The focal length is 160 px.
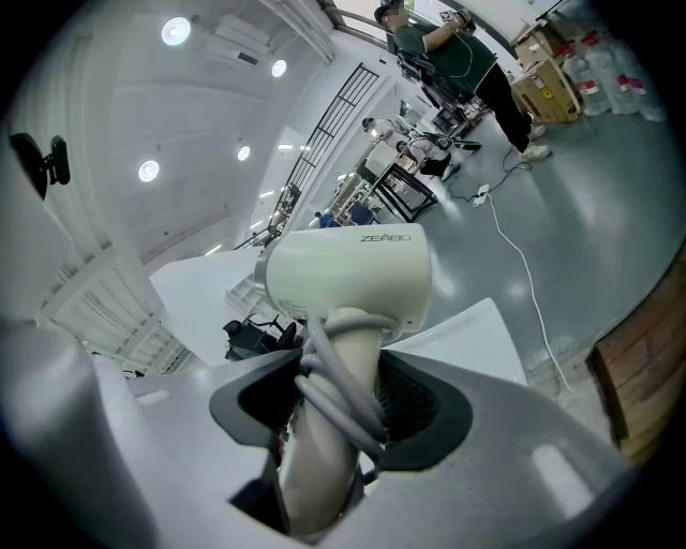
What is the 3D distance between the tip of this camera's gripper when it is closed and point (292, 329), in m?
2.101

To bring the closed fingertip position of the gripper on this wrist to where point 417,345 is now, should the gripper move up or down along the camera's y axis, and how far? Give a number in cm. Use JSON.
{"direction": "down", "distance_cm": 9.5}

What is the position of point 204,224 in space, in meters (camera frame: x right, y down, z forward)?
(-5.679, -1.912, 5.478)

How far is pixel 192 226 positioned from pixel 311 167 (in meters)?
5.204

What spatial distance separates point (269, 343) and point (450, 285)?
2158mm

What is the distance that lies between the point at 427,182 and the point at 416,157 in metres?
0.836

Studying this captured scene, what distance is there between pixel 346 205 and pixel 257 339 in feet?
19.115

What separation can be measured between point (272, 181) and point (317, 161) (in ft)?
10.093

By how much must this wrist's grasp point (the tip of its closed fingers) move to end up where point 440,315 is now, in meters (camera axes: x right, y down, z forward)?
(0.568, 0.202, 0.701)

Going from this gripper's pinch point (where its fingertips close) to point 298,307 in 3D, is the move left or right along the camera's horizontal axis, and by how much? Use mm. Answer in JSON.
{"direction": "left", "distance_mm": 22}

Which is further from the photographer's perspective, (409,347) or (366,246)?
(409,347)

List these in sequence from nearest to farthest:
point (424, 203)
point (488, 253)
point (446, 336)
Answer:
point (446, 336)
point (488, 253)
point (424, 203)

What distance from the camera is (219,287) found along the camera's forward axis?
3.214 meters

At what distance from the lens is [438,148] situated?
5.487 ft

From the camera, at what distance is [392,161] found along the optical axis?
161.2cm

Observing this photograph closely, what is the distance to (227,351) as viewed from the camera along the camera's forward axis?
223.8 cm

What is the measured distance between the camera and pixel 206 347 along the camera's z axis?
6.956 feet

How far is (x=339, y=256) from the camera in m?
0.099

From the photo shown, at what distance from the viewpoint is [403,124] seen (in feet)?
7.265

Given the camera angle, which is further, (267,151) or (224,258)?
(267,151)

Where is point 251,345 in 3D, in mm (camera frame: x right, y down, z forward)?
(-1136, 969, 1818)

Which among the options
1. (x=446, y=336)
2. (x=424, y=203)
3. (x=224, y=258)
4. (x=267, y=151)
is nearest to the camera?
(x=446, y=336)

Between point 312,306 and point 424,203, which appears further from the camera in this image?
point 424,203

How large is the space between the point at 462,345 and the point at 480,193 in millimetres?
1475

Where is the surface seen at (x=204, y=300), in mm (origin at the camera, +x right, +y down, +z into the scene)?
(-2872, 646, 2810)

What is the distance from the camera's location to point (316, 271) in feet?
0.329

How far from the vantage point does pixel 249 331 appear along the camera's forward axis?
2.047m
